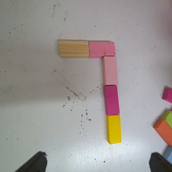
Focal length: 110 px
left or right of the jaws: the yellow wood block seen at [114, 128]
Right.

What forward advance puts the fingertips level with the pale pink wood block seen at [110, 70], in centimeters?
Roughly 17.6 cm.

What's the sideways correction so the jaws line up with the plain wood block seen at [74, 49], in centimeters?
Left by 5.1 cm.

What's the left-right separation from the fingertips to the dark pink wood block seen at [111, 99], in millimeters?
Right by 29 mm.

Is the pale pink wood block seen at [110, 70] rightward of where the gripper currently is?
Yes.

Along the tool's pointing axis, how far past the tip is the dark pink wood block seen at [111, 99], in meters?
Roughly 0.147 m.

